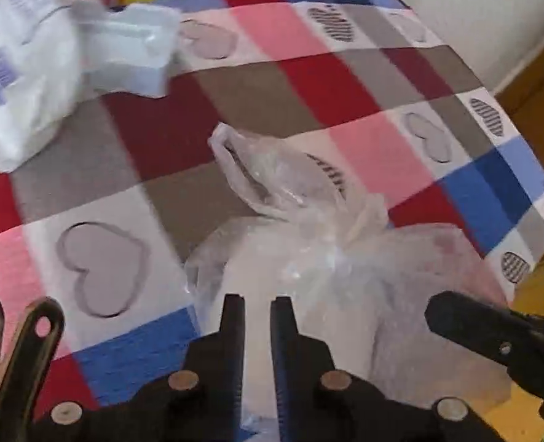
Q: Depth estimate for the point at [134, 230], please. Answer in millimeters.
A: about 195 mm
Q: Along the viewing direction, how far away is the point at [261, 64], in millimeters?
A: about 285 mm
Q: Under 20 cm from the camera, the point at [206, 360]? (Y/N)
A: Y
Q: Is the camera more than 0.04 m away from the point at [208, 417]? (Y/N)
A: Y
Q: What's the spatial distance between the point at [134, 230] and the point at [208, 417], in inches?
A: about 5.6 in
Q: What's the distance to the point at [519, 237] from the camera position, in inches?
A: about 12.0 in
